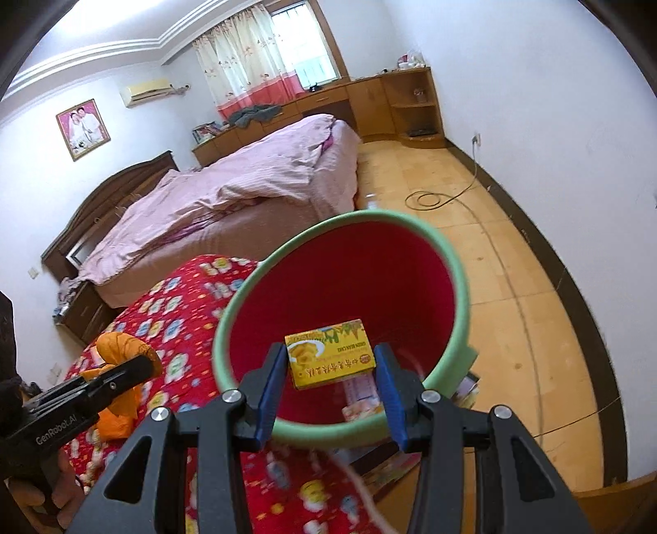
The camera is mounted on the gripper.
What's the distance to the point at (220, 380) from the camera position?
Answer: around 19.2 centimetres
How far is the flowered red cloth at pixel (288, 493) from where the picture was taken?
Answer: around 15.2 centimetres
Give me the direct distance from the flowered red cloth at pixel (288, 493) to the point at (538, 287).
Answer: around 101.4 centimetres
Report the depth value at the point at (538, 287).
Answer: around 71.6 centimetres
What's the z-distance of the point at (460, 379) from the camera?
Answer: around 15.3 centimetres
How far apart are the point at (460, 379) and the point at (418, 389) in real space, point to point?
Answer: around 9.8 centimetres
